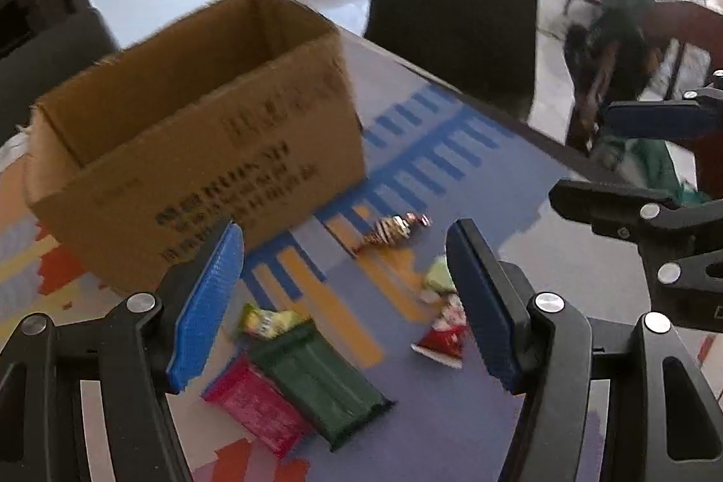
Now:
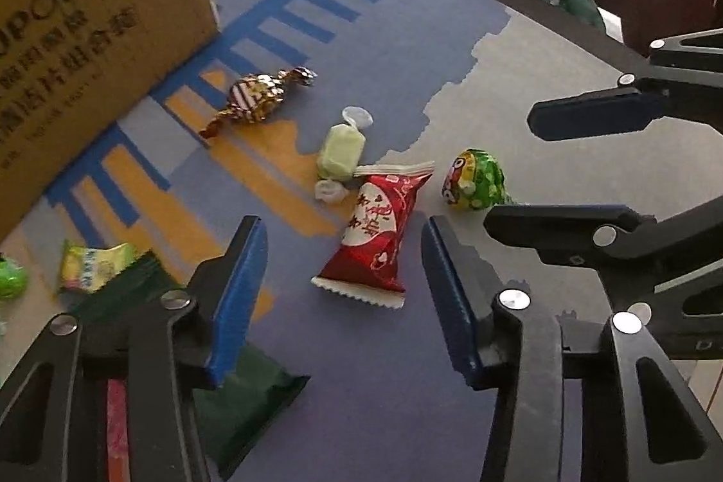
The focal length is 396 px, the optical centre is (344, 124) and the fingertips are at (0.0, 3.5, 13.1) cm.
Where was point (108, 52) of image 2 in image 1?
[295, 189]
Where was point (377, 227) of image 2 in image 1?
[454, 321]
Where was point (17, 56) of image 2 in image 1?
[238, 187]
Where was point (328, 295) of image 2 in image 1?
[419, 356]
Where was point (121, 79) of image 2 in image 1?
[299, 205]
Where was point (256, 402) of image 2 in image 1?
[363, 412]
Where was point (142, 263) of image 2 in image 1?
[305, 325]
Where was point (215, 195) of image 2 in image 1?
[356, 289]
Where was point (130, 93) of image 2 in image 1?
[302, 213]
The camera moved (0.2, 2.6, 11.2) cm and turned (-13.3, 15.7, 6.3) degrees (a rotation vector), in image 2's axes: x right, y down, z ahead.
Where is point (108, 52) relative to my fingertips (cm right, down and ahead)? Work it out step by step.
In image 1: (295, 189)
Lens distortion: too large to triangulate
Depth by eye ~ 16.7 cm
Right of the camera ~ -11.6 cm
Down from the camera ~ -3.5 cm
From the fingertips = (right, down, depth) - fingertips = (-11.6, -3.5, 16.7) - (0.0, 3.5, 13.1) = (-11.6, -7.0, 3.6) cm
Between the fingers? no
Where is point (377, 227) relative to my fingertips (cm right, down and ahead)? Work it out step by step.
In image 1: (454, 321)
Lens distortion: too large to triangulate
Depth by eye ~ 14.4 cm
Right of the camera ~ 1.2 cm
Down from the camera ~ 3.9 cm
From the fingertips = (right, down, depth) - fingertips = (1.2, 3.9, 14.4) - (0.0, 3.5, 13.1) = (1.2, 0.4, 1.3) cm
Between the fingers? maybe
